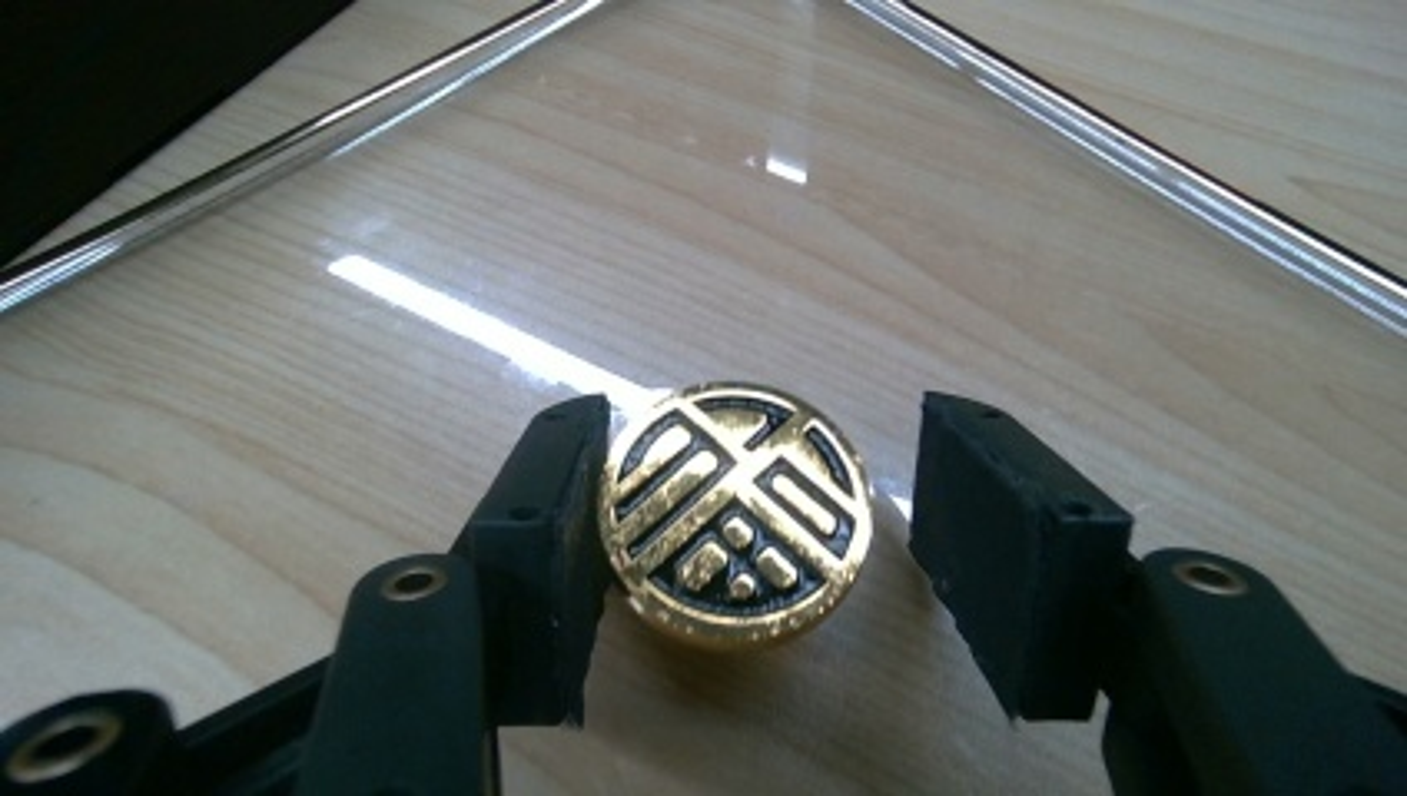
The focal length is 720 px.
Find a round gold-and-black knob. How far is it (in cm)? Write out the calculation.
Position in the image: (731, 512)
Endpoints: (598, 514), (871, 514)
Size in the image = 871 - 598 = 273 px
Actual size ≈ 3.0 cm
Depth = focal length · actual size / size in the image = 720 · 3.0 / 273 = 7.9 cm
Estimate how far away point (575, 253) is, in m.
0.14
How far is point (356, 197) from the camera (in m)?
0.15
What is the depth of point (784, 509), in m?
0.08
